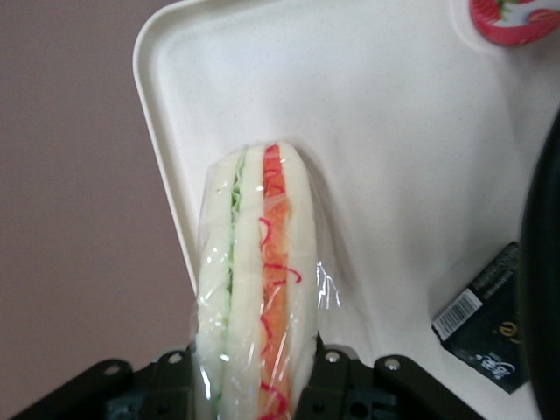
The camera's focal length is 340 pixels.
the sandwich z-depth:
0.129 m
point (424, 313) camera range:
0.220 m
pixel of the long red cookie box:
long red cookie box not visible
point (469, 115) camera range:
0.192 m
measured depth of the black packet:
0.189 m
